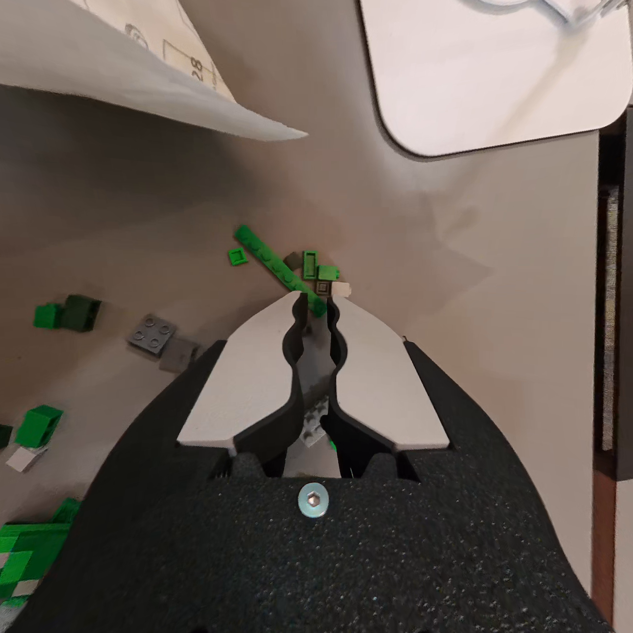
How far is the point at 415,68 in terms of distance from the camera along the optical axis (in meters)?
0.147

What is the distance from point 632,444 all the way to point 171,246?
331 mm

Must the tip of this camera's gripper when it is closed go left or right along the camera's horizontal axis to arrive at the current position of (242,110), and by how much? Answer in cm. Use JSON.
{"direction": "left", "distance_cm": 2.5}

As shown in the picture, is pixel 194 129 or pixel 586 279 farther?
pixel 586 279

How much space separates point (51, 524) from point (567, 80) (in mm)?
374

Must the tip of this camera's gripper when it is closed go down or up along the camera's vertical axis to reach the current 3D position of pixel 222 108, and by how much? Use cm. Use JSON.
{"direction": "up", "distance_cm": 5.6}

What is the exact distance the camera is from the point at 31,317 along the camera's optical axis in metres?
0.130

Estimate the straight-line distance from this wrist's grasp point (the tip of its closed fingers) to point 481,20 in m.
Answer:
0.182

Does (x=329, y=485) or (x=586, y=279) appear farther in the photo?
(x=586, y=279)

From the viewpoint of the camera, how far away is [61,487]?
137mm

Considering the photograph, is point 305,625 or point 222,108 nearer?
point 305,625

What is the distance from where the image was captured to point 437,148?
0.152m

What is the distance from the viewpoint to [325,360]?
0.507 ft

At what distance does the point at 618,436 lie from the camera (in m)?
0.188

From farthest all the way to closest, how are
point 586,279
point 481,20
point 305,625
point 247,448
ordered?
point 586,279
point 481,20
point 247,448
point 305,625

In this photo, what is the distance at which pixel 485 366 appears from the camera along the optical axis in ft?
0.556

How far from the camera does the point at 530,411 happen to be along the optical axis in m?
0.176

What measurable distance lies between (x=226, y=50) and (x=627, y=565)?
1.402 feet

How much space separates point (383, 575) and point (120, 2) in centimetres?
12.8

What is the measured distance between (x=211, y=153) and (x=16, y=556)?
0.213 metres

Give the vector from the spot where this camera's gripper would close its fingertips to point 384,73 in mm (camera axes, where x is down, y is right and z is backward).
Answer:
(-122, 37, -1)

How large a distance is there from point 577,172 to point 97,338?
0.981 feet

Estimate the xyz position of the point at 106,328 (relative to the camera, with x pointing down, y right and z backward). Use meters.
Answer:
(0.006, -0.107, -0.136)

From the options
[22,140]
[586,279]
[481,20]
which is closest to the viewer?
[22,140]

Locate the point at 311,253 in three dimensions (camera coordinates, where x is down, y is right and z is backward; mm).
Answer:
(-35, -3, -147)

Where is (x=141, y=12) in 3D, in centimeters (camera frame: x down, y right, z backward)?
(-7.9, -4.5, -6.9)

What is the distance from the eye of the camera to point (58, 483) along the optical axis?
0.448ft
